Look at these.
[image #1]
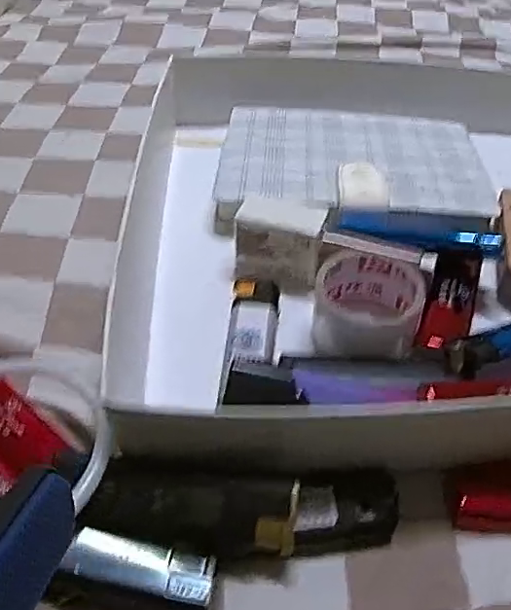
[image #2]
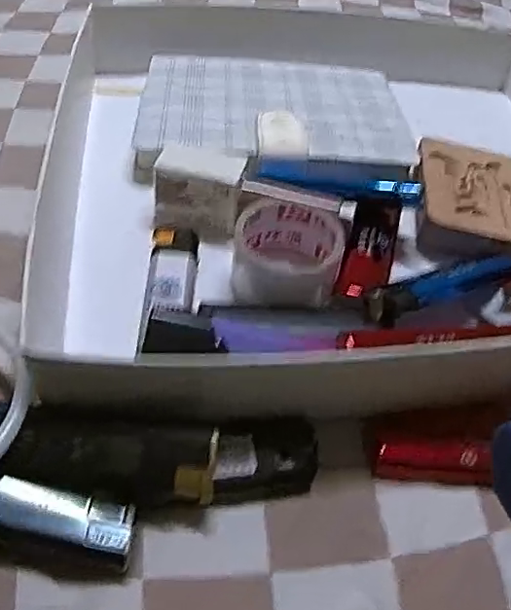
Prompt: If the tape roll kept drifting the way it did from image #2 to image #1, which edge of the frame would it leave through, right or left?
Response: right

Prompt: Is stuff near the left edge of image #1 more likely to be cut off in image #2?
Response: yes

